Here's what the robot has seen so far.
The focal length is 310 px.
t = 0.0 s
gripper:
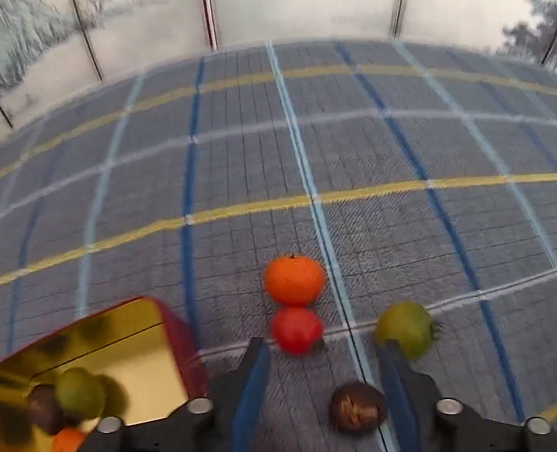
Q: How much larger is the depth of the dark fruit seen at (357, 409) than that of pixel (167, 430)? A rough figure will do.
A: About 8 cm
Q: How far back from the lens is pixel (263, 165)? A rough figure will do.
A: About 28 cm
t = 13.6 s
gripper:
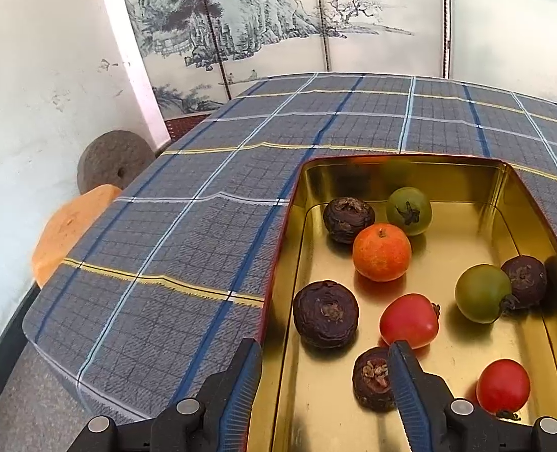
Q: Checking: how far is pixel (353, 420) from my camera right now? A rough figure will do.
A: About 14 cm
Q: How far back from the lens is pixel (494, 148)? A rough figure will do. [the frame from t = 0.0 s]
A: About 28 cm
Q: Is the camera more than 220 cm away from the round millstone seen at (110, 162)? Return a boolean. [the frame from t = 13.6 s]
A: False
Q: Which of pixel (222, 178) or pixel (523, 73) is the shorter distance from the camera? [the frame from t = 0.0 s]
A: Pixel (222, 178)
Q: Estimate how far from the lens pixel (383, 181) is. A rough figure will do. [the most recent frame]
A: About 25 cm
